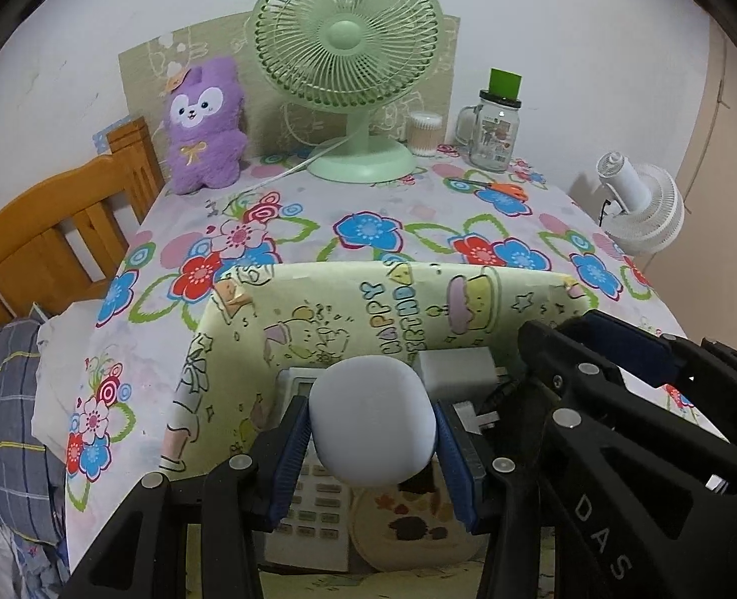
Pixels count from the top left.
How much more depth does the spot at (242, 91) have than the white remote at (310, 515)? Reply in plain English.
About 244 mm.
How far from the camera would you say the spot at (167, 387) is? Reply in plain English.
About 198 mm from the camera.
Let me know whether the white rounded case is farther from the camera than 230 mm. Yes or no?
no
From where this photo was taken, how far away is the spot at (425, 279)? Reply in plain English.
Close to 149 mm.
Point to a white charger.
(455, 372)
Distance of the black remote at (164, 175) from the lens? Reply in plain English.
I can't tell, because I don't see any black remote.
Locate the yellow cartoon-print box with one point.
(365, 300)
